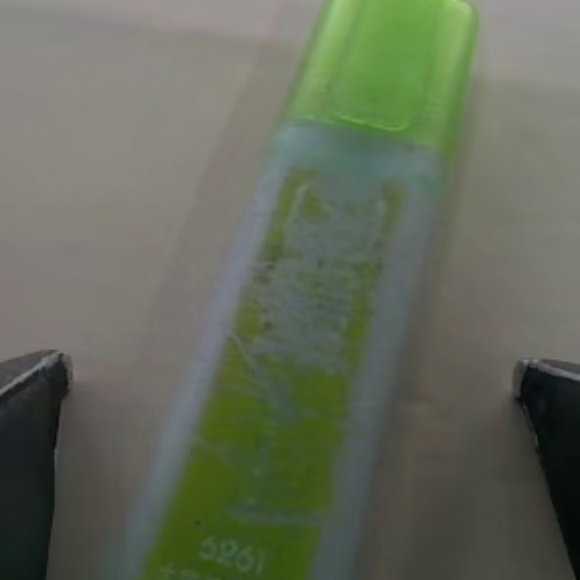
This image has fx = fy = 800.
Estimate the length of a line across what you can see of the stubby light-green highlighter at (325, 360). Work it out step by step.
Actual span ≈ 2.2 cm
Endpoints: (207, 324), (392, 381)
Apparent span = sqrt((392 - 207)^2 + (381 - 324)^2) = 194 px
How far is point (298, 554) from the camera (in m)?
0.080
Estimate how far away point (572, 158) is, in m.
0.119
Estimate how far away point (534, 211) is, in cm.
11.5
